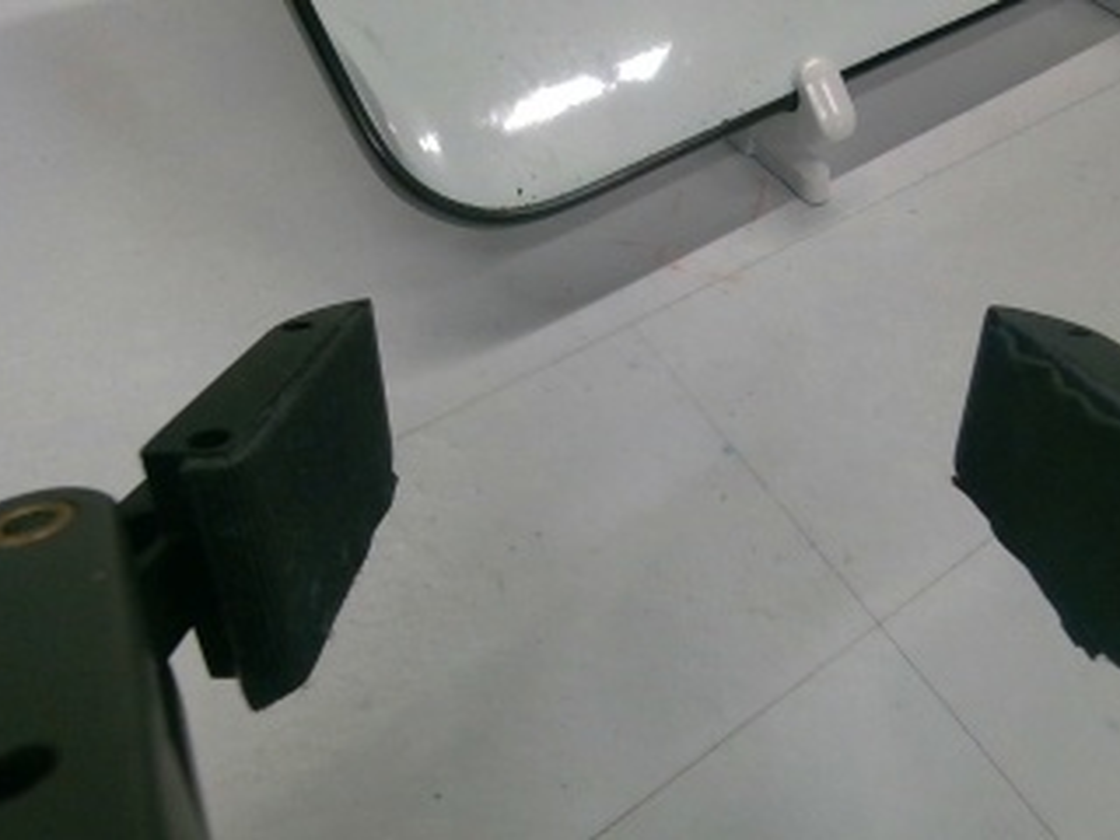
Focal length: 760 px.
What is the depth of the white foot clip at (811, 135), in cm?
21.7
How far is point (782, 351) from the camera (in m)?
0.190
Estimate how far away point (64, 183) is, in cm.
21.1
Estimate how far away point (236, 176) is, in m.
0.216
